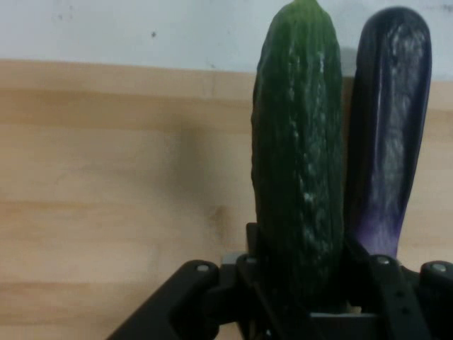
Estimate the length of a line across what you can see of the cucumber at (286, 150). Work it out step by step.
Physical size: about 3.1 cm
Opposite edges: (252, 150), (342, 150)
Apparent size = 342 - 252 = 90 px
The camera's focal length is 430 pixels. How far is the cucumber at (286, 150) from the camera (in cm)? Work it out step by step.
Distance from the camera = focal length * physical size / apparent size = 430 * 3.1 / 90 = 14.8 cm
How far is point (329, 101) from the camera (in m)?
0.139
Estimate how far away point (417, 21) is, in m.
0.263
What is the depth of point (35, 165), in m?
0.273
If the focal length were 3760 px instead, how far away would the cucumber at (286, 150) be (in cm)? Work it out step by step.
Distance from the camera = focal length * physical size / apparent size = 3760 * 3.1 / 90 = 129.5 cm
